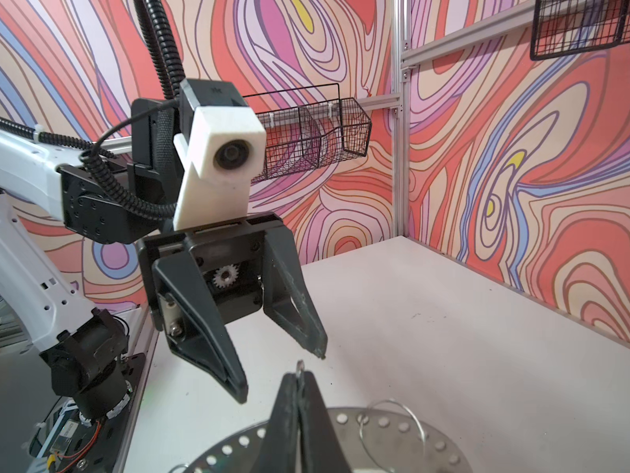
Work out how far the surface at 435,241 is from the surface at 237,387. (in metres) I get 0.765 m.
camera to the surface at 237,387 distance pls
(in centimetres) Approximately 11.9 cm.
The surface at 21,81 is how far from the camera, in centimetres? It's roughly 46.8 cm from the lens.
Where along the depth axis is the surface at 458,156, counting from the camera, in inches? About 26.1 in.
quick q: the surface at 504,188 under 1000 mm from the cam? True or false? True.
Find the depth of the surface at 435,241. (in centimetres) About 78.4 cm from the camera.
